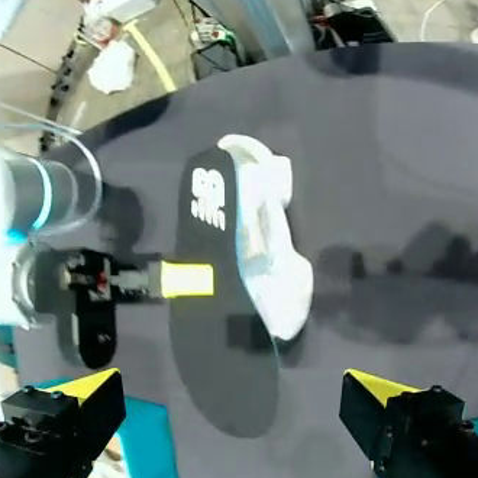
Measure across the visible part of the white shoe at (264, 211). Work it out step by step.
True size ≈ 27.6 cm
Opposite edges: (249, 138), (290, 339)
Size in the image = sqrt((290 - 249)^2 + (339 - 138)^2) = 205 px
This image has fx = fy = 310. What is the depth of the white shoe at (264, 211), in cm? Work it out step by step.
Depth = focal length * true size / size in the image = 310 * 27.6 / 205 = 41.7 cm
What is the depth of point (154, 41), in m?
1.643
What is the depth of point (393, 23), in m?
1.036
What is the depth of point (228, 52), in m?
1.079
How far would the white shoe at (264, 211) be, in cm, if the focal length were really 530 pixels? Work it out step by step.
Depth = focal length * true size / size in the image = 530 * 27.6 / 205 = 71.4 cm
